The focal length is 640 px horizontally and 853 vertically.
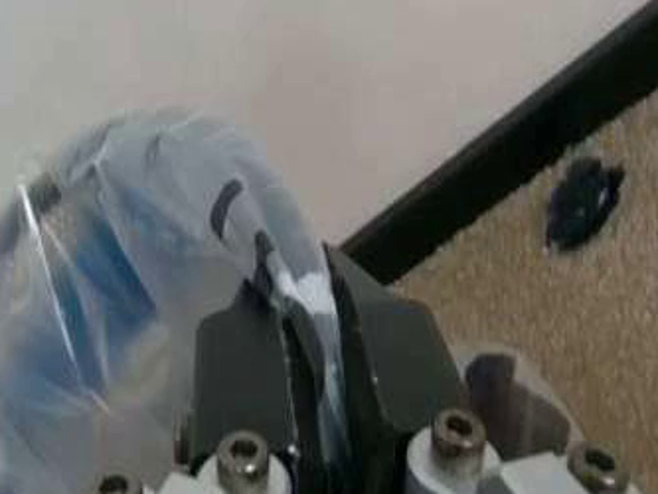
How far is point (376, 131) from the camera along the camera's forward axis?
0.480 m

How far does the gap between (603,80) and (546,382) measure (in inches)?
6.31

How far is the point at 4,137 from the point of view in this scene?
1.430 ft

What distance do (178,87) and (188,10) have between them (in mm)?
44

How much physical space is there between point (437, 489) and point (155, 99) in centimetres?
38.8

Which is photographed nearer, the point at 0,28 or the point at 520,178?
the point at 0,28

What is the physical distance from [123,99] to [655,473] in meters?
0.368

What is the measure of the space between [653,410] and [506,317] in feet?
0.338

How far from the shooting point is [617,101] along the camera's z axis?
1.570 feet

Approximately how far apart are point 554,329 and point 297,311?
0.366 m

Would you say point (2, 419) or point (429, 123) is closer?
point (2, 419)

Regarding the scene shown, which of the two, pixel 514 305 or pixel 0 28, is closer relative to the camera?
pixel 0 28

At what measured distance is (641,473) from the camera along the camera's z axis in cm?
38.5

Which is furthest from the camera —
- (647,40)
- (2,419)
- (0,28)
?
(647,40)

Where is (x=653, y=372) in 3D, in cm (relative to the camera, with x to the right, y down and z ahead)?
(18.7, 5.6, 40.4)

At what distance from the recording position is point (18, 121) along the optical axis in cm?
43.1

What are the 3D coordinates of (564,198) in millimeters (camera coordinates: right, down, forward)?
(162, -25, 483)

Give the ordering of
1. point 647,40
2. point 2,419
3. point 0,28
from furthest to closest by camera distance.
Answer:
point 647,40, point 0,28, point 2,419

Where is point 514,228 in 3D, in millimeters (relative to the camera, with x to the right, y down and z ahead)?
(133, -10, 495)

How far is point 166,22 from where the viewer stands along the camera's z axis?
41.1cm

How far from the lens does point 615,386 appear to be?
41.2 centimetres

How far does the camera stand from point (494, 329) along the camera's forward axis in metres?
0.472

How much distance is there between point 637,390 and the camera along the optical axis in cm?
40.4
